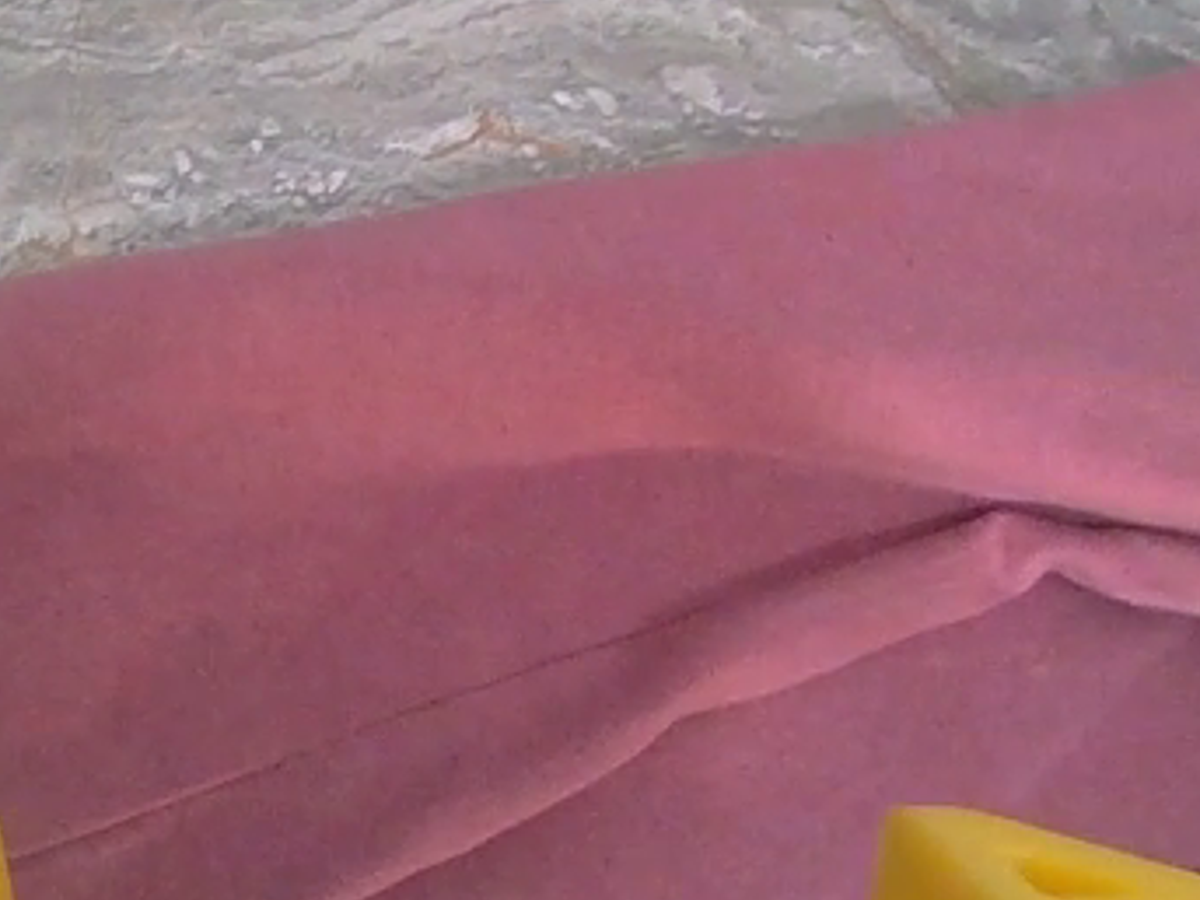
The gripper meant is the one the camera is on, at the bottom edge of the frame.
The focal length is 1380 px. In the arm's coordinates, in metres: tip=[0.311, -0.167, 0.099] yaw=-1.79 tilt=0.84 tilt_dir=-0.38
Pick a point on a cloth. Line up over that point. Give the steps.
Cloth: at (439, 621)
Going straight down, the gripper lands at: (322, 897)
Offset right in the image ≈ 0.014 m
Offset up in the image ≈ 0.033 m
Image right, in the arm's axes = (cos(yaw), sin(yaw)) = (cos(-1.79), sin(-1.79)) = (-0.217, -0.976)
Image up, in the arm's axes = (-sin(yaw), cos(yaw)) = (0.976, -0.217)
Move = offset right × image right + offset up × image up = 0.014 × (-0.217, -0.976) + 0.033 × (0.976, -0.217) = (0.029, -0.021) m
New position = tip + move = (0.311, -0.167) + (0.029, -0.021) = (0.340, -0.188) m
Distance to move = √(0.029² + (-0.021)²) = 0.036 m
Lined up already (within 0.02 m)? 0.036 ≥ 0.02, so no
